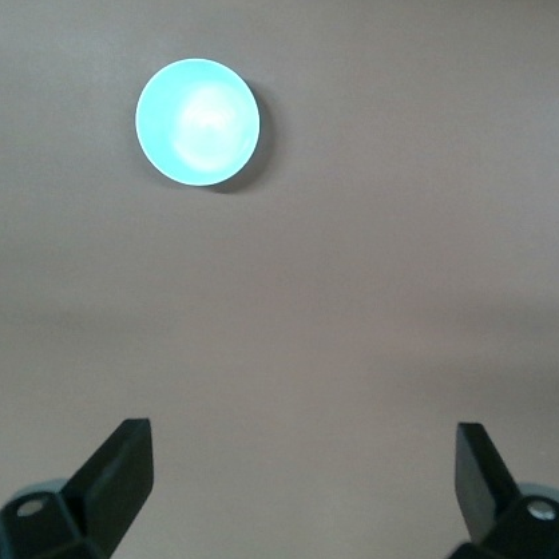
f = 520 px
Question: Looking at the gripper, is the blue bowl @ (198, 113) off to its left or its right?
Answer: left

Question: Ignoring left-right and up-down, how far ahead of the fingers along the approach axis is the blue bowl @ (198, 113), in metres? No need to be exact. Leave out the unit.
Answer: 0.39

